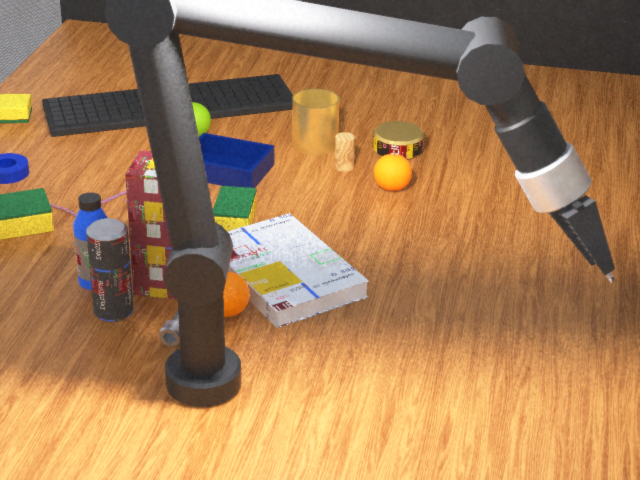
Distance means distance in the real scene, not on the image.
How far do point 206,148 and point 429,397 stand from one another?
71.6 cm

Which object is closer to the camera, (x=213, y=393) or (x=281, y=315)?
(x=213, y=393)

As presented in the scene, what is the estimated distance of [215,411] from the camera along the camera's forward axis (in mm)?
1556

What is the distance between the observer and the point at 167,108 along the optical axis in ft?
4.511

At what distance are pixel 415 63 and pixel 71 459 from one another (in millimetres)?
596

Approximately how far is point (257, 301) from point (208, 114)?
525 mm

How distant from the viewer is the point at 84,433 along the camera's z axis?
151.7 cm

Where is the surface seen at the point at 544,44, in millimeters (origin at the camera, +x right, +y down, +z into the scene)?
(426, -371, 2441)

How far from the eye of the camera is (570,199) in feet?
4.643

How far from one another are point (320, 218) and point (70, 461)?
0.629 meters

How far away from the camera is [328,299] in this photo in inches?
68.41

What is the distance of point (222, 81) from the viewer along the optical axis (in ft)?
7.666

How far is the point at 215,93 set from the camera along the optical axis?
2292 millimetres

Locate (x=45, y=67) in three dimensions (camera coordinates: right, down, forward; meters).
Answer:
(-0.516, -0.324, 2.417)

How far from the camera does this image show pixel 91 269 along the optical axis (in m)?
1.677

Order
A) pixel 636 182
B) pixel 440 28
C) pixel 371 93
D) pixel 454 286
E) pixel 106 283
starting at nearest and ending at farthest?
pixel 440 28, pixel 106 283, pixel 454 286, pixel 636 182, pixel 371 93

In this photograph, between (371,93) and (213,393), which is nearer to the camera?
(213,393)
